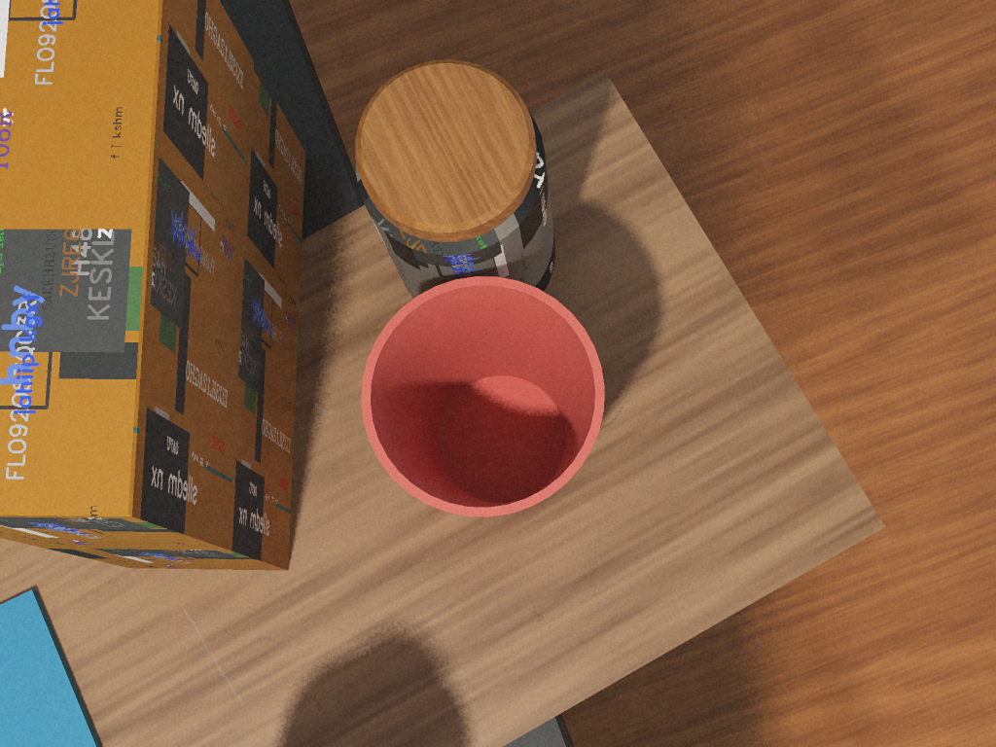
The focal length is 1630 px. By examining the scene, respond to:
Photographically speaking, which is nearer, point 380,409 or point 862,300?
point 380,409

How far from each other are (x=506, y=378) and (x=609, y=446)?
1.87 inches

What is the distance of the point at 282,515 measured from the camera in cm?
61.1

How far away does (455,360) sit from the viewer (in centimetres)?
59.7

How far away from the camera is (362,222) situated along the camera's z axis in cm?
64.8

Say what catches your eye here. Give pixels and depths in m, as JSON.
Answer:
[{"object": "jar", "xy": [456, 177], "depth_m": 0.504}]

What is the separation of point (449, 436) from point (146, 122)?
22.4 centimetres

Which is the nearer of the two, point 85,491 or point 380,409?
point 85,491

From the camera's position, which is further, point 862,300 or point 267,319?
point 862,300

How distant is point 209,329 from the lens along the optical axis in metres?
0.50

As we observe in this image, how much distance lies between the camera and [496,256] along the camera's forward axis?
0.53 m

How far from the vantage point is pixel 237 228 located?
53.4 centimetres

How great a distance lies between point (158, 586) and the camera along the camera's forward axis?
626 millimetres

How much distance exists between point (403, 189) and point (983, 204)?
3.086 feet

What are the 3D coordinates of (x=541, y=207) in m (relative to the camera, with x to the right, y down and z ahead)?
(0.014, -0.055, 0.538)

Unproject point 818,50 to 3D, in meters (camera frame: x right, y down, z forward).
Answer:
(0.269, -0.272, 1.371)

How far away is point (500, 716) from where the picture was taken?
1.997ft

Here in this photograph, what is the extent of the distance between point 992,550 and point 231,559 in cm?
86.8
